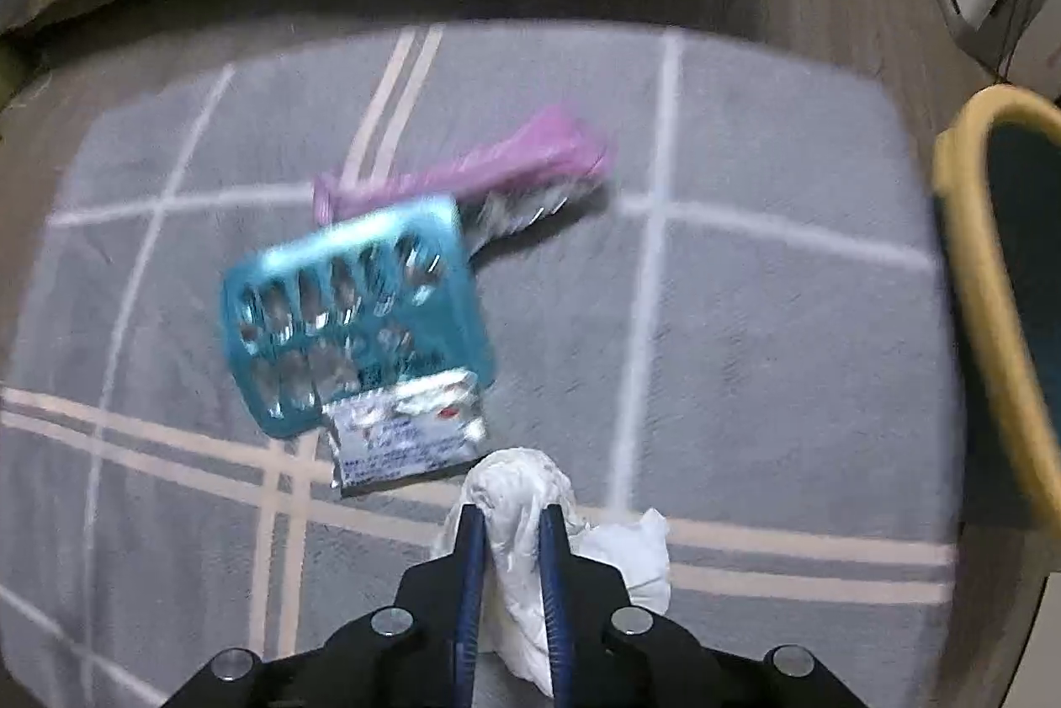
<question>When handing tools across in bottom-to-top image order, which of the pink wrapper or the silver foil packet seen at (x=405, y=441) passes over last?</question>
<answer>the pink wrapper</answer>
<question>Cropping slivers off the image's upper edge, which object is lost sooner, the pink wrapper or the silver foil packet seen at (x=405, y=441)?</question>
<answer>the pink wrapper</answer>
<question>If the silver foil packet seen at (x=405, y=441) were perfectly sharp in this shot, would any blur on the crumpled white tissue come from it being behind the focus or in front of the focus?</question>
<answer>in front of the focus</answer>
